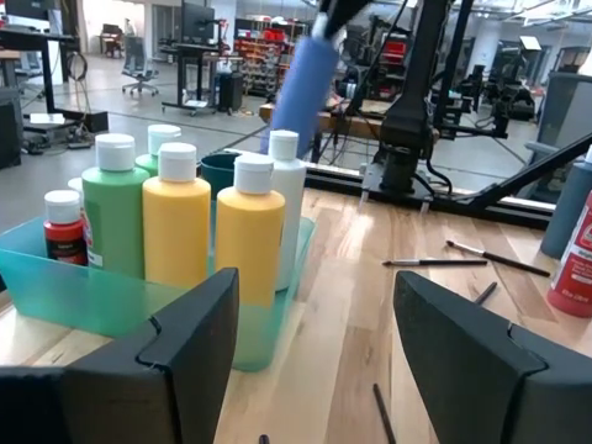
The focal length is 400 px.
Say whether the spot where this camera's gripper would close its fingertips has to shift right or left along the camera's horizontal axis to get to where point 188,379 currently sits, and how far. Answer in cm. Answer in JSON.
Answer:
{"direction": "left", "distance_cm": 2.4}

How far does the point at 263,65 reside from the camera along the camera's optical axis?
13.465 ft

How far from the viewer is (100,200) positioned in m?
0.293

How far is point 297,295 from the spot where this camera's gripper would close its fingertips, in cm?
34.2

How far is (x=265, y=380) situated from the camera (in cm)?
32.0

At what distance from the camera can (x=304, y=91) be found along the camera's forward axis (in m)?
0.406

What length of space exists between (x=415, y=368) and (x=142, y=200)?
26.0 cm

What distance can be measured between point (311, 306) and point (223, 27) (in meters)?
4.247

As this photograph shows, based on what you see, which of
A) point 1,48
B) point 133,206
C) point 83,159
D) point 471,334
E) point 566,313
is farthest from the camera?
point 83,159

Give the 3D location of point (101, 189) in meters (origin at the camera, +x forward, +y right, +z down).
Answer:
(0.289, -0.143, -0.024)

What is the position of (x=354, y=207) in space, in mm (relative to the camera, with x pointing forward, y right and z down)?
(725, 105, -25)

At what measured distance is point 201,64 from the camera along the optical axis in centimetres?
408.6

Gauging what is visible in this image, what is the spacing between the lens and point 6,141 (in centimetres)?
294.4

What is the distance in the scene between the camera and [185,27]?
3.981 meters

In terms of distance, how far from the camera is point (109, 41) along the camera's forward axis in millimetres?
4525

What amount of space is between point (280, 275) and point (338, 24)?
0.259 m

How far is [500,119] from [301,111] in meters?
2.741

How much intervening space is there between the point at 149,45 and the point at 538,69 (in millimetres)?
3987

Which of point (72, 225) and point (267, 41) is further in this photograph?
point (267, 41)

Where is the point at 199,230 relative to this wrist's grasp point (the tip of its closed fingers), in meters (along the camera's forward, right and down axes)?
(0.189, -0.080, -0.014)

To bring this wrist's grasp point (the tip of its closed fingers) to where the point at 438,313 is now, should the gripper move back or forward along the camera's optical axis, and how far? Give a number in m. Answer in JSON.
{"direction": "back", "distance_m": 0.027}

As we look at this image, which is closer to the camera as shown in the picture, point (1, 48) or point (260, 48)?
point (1, 48)

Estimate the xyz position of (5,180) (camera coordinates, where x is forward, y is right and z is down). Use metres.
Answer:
(2.733, -2.055, -0.292)

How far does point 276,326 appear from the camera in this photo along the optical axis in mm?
321

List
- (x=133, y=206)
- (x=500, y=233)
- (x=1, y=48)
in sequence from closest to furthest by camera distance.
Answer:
(x=133, y=206) → (x=500, y=233) → (x=1, y=48)

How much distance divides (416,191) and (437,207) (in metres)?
0.050
